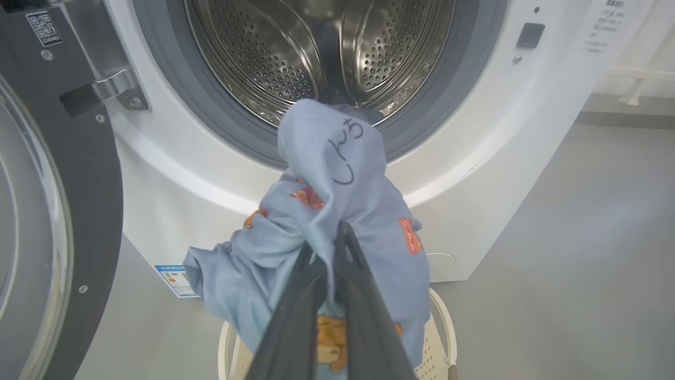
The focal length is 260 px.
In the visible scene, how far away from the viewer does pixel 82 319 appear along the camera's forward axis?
23.4 cm

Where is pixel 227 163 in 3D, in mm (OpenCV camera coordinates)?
(-140, -27, 330)

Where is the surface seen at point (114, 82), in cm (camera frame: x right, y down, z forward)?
(-20.9, -9.7, 23.5)

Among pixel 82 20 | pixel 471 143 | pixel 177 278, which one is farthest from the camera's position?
pixel 177 278

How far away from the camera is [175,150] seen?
0.314 m

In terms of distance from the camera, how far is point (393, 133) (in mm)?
326

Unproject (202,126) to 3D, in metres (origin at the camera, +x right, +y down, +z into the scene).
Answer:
(-0.155, -0.067, 0.295)

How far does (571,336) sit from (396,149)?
1.533 ft

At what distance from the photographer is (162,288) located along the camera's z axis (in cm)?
51.0

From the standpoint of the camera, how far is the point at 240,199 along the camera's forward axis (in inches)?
14.26

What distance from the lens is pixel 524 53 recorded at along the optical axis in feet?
0.828

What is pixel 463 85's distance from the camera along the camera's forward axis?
27.2cm

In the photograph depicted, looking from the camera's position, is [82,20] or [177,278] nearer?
[82,20]

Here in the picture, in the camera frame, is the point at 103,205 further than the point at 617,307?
No

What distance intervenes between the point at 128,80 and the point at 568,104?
462mm

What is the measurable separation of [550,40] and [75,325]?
52.8cm

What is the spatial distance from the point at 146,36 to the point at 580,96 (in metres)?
0.444

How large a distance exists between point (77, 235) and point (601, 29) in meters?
0.515

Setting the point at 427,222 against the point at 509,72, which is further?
the point at 427,222

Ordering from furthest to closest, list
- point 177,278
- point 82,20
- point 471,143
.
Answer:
point 177,278, point 471,143, point 82,20

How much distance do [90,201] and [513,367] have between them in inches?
23.83

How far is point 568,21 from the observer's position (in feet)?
0.740

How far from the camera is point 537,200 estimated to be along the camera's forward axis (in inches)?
27.67
